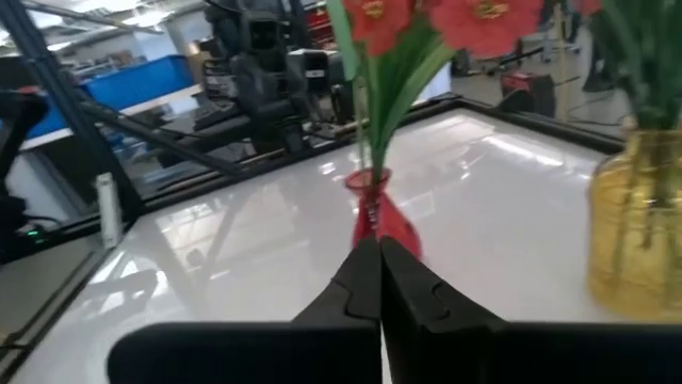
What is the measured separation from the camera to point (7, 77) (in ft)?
8.86

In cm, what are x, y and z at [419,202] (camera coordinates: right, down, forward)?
(9.5, 1.0, 45.1)

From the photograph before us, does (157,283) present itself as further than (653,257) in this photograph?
Yes

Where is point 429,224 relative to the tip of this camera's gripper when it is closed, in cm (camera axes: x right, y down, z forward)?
(8.6, 1.7, 29.2)

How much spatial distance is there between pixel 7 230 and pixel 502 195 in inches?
35.34

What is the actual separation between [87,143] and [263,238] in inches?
16.92

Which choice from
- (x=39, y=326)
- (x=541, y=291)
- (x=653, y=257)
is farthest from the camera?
(x=39, y=326)

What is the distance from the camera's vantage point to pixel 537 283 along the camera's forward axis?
0.28 m

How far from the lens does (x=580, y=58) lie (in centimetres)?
299.1

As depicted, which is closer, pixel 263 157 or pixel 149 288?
pixel 149 288

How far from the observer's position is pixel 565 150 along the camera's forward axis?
460mm

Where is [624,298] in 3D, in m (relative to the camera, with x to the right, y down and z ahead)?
(0.191, 0.072, 0.235)

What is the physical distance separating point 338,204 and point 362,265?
427 millimetres

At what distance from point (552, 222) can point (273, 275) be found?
0.994 ft

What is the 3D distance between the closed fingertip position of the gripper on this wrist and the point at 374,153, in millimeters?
170

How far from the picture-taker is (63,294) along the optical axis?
49.5 centimetres

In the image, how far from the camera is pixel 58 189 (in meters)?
2.71

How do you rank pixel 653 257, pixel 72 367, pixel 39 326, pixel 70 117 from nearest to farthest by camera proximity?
pixel 653 257
pixel 72 367
pixel 39 326
pixel 70 117

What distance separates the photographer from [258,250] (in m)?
0.46

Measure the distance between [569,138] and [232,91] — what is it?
47.9 cm

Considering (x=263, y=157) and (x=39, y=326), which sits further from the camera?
(x=263, y=157)

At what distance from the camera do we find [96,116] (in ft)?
2.06

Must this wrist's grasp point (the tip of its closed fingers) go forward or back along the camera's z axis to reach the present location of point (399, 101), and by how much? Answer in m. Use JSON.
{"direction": "forward", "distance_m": 0.114}

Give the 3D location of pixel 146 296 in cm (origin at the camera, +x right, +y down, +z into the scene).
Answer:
(-25.4, 12.9, 43.3)

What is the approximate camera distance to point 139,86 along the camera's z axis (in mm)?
2213

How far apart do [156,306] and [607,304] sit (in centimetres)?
44.8

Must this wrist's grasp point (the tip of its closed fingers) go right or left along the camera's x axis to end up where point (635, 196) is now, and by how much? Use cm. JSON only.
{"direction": "right", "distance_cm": 16.7}
